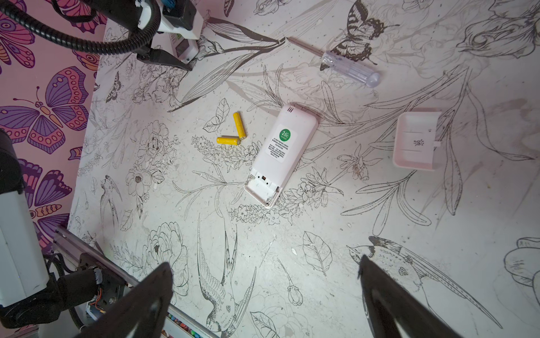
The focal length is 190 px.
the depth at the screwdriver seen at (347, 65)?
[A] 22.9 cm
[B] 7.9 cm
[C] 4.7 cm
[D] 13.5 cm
A
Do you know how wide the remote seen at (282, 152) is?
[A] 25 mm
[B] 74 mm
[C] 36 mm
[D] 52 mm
D
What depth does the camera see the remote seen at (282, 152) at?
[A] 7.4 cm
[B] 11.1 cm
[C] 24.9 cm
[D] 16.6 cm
C
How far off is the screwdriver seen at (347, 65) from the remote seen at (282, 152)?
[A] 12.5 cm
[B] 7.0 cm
A
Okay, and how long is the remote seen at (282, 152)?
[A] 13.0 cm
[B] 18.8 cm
A
